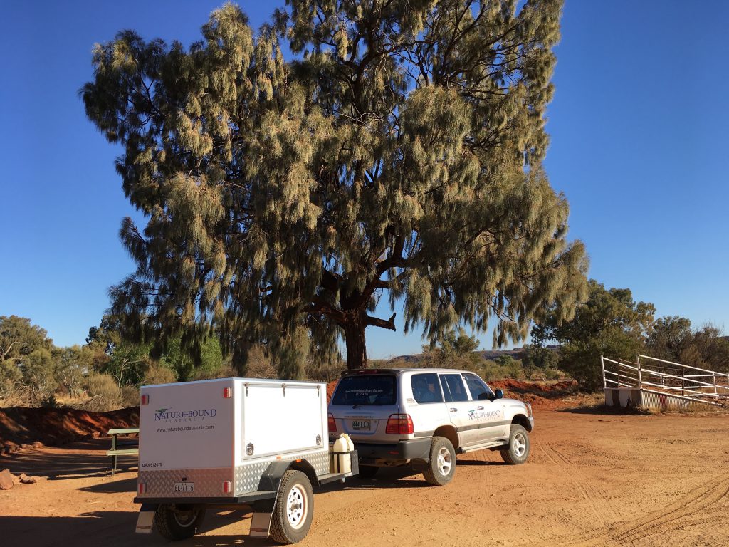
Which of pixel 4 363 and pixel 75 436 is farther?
pixel 4 363

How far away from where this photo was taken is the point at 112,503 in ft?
30.6

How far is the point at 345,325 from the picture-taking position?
54.7 ft

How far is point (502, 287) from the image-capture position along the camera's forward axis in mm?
14773

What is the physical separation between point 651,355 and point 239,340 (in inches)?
1014

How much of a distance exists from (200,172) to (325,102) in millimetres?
4310

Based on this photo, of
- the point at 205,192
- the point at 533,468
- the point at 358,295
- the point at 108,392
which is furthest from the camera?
the point at 108,392

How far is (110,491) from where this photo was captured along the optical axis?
10336mm

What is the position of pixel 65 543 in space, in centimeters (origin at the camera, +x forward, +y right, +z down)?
(704, -359, 324)

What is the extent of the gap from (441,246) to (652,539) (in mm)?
8574

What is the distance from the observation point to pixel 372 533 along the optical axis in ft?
22.4

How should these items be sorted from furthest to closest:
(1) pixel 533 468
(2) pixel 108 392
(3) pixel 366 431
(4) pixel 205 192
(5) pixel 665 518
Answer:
1. (2) pixel 108 392
2. (4) pixel 205 192
3. (1) pixel 533 468
4. (3) pixel 366 431
5. (5) pixel 665 518

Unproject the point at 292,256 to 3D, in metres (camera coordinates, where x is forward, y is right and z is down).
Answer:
(14.37, -1.77, -0.41)

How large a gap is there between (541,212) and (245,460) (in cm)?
951

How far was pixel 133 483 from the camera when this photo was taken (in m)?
11.2

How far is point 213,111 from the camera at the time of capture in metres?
14.4

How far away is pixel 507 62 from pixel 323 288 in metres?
8.55

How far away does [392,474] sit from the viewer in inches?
430

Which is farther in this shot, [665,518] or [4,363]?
[4,363]

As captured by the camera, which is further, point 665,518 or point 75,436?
point 75,436

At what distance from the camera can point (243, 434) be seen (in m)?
6.32

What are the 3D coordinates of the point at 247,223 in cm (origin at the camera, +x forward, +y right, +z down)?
(1453, -290, -124)

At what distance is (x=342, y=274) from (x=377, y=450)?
681 centimetres
